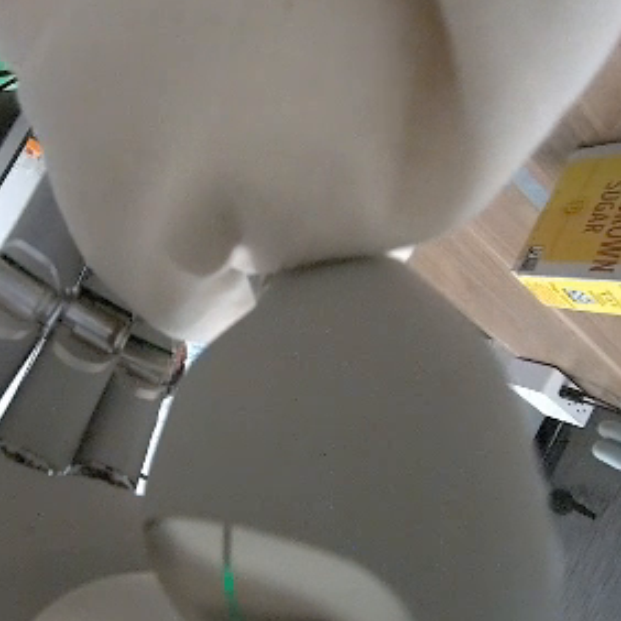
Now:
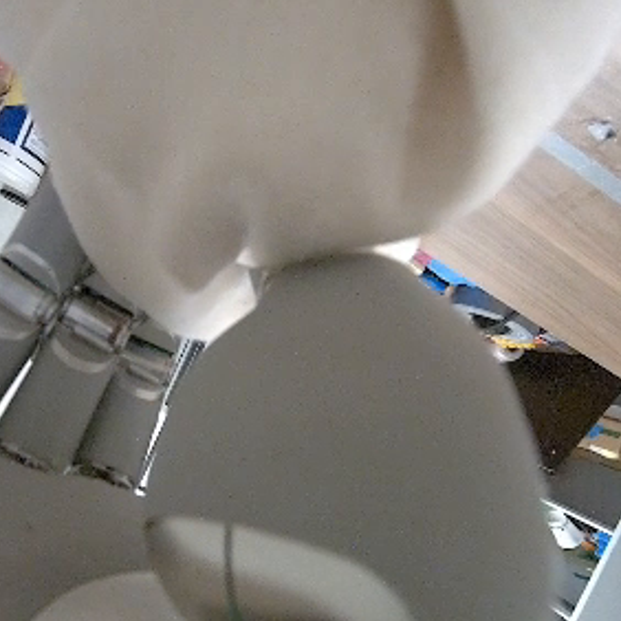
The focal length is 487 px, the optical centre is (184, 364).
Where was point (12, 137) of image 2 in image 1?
out of view
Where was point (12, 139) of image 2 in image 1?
out of view
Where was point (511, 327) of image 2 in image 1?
hidden
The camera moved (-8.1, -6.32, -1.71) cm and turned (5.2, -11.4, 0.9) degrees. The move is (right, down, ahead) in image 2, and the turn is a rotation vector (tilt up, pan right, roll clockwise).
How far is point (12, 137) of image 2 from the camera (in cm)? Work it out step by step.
Same point in image 1: out of view, so can't triangulate
Depth by eye ≈ 76.3 cm
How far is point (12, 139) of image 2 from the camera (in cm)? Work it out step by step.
Same point in image 1: out of view, so can't triangulate
Depth by eye ≈ 76.4 cm
